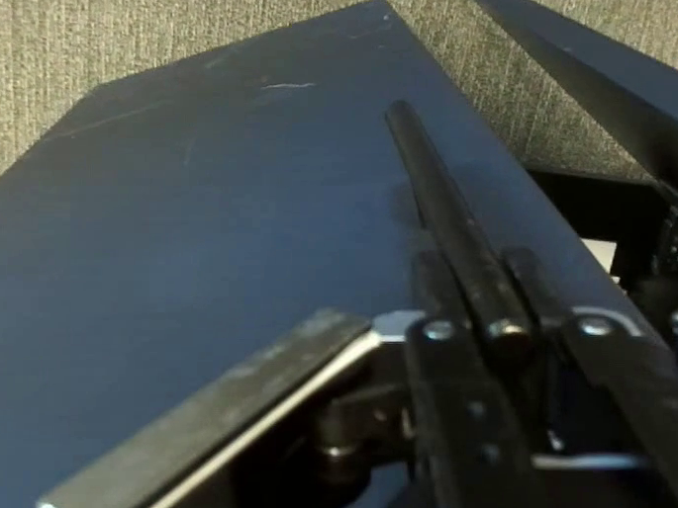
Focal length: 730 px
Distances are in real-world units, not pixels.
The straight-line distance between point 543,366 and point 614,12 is 79.7 cm.
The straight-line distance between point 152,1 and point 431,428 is 80.7 cm.
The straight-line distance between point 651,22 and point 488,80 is 19.7 cm.
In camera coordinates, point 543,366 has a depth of 13.6 cm.
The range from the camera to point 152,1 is 80.8 cm.
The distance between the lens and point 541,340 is 13.4 cm.
